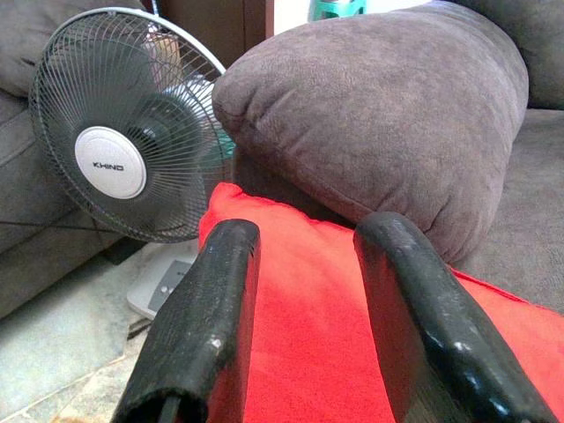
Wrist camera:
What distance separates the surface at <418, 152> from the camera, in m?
The depth is 0.257 m.
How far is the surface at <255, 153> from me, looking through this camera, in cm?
The depth is 31.3 cm.
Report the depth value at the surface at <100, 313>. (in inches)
It's roughly 28.6 in from the lens.
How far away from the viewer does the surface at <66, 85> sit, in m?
Depth: 0.459 m.
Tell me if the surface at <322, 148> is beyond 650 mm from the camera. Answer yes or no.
no
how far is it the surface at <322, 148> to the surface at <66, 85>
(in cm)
Somewhere around 38.3 cm.
